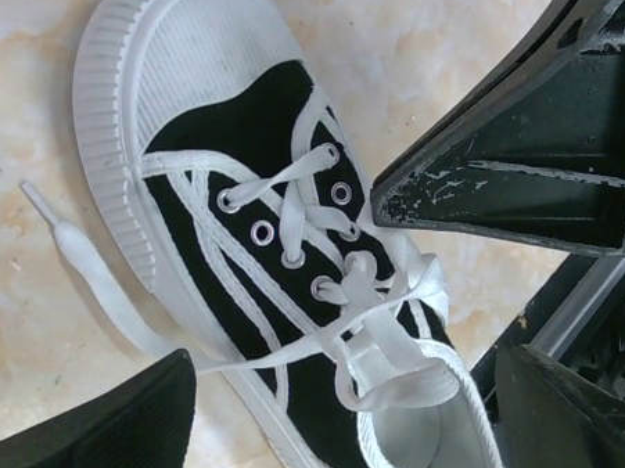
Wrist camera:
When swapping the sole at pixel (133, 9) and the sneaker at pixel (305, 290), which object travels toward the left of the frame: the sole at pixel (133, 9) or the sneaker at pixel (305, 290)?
The sneaker
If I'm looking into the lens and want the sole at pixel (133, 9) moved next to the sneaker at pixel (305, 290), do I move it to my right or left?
Left
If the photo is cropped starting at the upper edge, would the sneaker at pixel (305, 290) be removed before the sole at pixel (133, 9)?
No
